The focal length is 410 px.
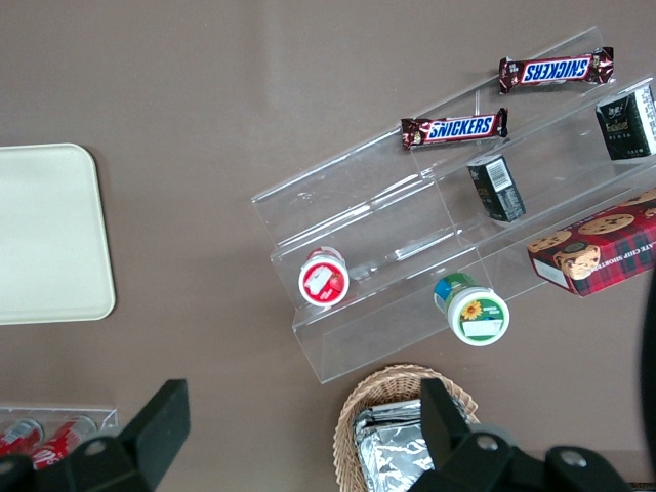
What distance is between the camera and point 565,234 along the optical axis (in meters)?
0.423

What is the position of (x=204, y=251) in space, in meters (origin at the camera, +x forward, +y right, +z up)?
(0.589, -0.188, -0.013)

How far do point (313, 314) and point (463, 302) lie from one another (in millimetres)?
206

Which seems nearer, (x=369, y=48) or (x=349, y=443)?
(x=369, y=48)

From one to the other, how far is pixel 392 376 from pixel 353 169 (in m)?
0.301

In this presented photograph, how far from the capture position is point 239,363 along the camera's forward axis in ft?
2.029

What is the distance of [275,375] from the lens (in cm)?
62.2

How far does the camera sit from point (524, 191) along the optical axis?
1.857 ft

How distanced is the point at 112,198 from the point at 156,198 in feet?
0.203

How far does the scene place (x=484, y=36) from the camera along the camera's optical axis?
53.8 centimetres

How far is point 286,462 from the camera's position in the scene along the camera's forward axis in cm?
64.4

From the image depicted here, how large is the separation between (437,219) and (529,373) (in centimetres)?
27.7

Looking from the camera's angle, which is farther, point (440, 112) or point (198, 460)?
point (198, 460)

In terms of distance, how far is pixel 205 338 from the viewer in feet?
2.010

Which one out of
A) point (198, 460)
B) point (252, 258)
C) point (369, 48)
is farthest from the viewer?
point (198, 460)

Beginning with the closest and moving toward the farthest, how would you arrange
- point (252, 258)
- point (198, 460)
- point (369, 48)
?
point (369, 48) < point (252, 258) < point (198, 460)

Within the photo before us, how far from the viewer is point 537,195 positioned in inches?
22.28

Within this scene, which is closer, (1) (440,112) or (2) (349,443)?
(1) (440,112)

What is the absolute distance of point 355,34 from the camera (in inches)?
21.16

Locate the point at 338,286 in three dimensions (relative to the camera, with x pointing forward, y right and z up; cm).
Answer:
(41.1, 0.4, -4.4)

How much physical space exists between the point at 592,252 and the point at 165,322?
55.0 centimetres

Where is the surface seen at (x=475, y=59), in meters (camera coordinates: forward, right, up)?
(0.543, 0.187, 0.243)

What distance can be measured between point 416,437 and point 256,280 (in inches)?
12.01
